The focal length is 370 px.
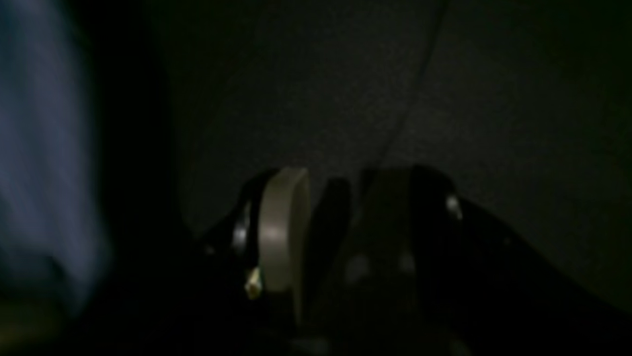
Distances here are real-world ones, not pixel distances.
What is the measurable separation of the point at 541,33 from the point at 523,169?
0.327 ft

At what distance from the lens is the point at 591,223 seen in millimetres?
204

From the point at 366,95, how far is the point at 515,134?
3.79 inches

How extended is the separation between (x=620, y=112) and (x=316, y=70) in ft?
0.654

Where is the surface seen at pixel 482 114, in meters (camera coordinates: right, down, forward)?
(0.105, -0.040, 0.225)

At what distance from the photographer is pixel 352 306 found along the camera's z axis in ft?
0.644

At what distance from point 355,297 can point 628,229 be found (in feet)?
0.562

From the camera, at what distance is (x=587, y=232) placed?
20.2 centimetres

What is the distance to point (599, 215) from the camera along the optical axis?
0.205 meters

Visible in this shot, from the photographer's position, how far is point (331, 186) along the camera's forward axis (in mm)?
215

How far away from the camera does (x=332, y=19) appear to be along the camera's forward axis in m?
0.245

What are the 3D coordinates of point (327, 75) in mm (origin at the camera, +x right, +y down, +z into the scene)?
(8, -64, 234)

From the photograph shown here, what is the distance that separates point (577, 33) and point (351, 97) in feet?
0.540

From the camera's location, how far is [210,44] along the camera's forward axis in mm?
241

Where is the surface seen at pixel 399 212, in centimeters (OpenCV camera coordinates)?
(4.9, 2.0, 20.9)

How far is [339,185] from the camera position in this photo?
8.45 inches

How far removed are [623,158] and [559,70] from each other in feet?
0.228

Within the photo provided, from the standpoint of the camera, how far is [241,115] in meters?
0.228
